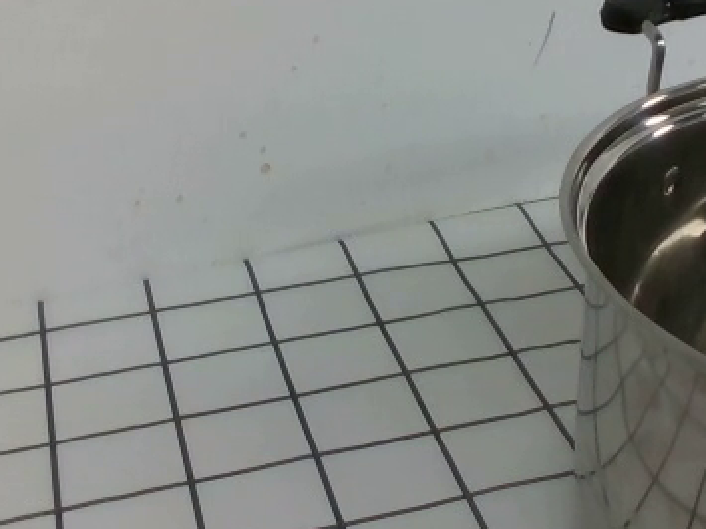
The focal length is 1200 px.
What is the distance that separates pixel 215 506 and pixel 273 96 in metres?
0.197

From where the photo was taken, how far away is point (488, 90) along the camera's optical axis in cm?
58.4

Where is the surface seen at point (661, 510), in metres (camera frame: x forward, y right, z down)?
(0.346, 0.090, 0.072)

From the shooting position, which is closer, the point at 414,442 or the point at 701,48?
the point at 414,442

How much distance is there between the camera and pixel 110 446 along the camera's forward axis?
0.477 m

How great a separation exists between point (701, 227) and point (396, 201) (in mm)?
194

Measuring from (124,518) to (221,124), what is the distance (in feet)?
0.628

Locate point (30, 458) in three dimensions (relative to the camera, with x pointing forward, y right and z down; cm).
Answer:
(47.3, -12.5, 7.6)

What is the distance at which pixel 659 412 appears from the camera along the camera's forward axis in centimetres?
32.7

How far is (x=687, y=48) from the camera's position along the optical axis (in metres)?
0.605

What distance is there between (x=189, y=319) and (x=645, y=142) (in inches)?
9.25

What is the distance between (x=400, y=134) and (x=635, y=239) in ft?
0.620

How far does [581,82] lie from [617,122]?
20.2 centimetres

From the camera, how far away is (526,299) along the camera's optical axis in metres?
0.559

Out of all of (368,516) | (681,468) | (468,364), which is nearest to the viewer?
(681,468)

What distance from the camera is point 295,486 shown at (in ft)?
1.488

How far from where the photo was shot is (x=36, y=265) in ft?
1.832

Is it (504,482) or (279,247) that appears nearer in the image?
(504,482)

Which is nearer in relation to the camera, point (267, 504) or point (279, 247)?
point (267, 504)

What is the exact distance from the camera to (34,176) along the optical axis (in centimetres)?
53.6

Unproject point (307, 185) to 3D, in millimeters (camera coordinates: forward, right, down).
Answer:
(582, -22, -38)

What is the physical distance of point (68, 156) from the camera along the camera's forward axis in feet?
1.758

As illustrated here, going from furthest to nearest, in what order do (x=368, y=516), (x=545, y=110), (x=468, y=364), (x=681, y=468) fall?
(x=545, y=110)
(x=468, y=364)
(x=368, y=516)
(x=681, y=468)
